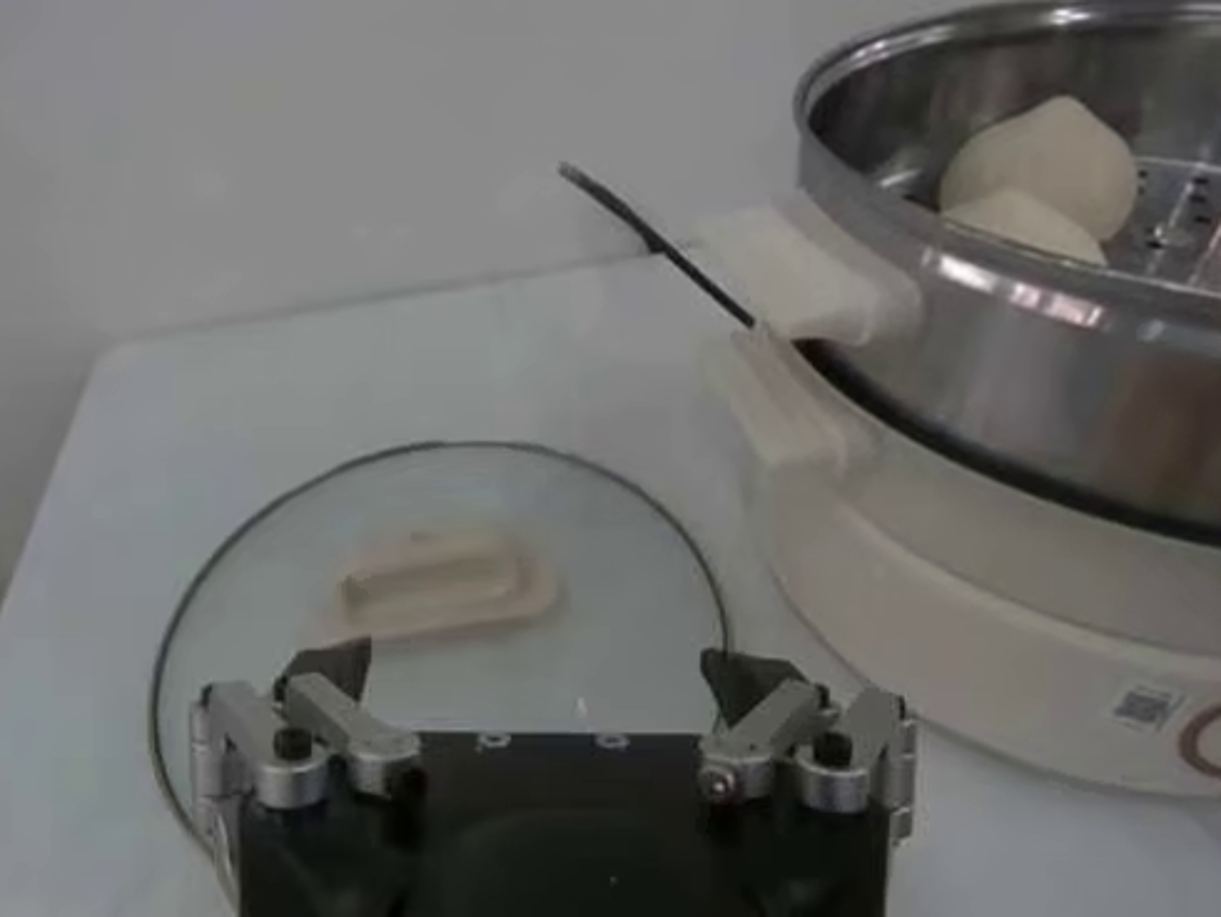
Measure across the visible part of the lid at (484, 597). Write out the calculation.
Physical size: about 28.1 cm
Edges: (166, 639), (707, 568)
Size in pixels = sqrt((707 - 166)^2 + (639 - 568)^2) = 546 px
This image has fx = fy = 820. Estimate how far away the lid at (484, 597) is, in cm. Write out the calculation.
Distance from the camera = focal length * physical size / size in pixels = 820 * 28.1 / 546 = 42.2 cm
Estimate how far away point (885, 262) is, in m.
0.270
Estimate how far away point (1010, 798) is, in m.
0.335
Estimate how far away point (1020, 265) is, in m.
0.238
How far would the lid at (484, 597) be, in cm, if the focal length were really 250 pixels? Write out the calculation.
Distance from the camera = focal length * physical size / size in pixels = 250 * 28.1 / 546 = 12.9 cm
